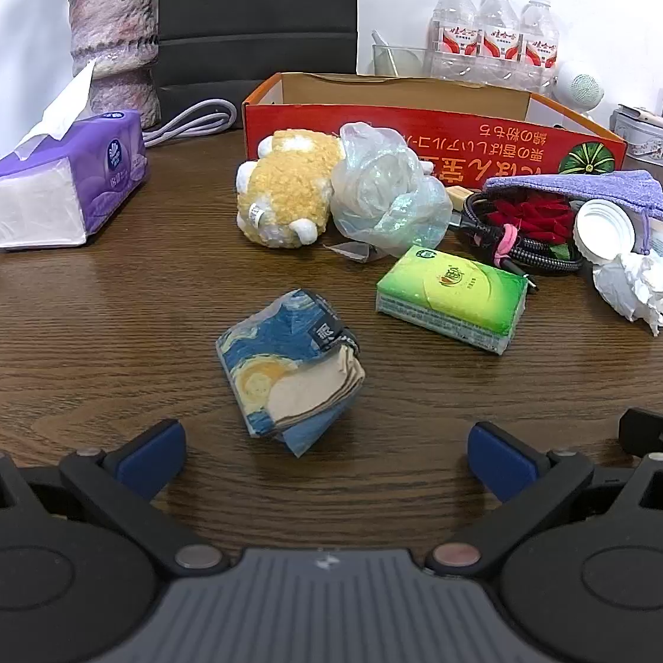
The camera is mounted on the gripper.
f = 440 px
<question>Which side of the blue painted-pattern tissue pack at (291, 369), left or right from the camera's view, can a gripper come in from sideways with no risk of bumping the green tissue pack at (453, 298)?
[1] right
[2] left</question>
<answer>[2] left</answer>
<question>Which side of the image is free of the purple tissue box at (65, 189), left or right?
[1] right
[2] left</question>
<answer>[1] right</answer>
<question>If the yellow plush toy rolls and bumps the green tissue pack at (453, 298), does the green tissue pack at (453, 298) get pushed left or right as the camera sees it?
[1] right
[2] left</question>
<answer>[1] right</answer>
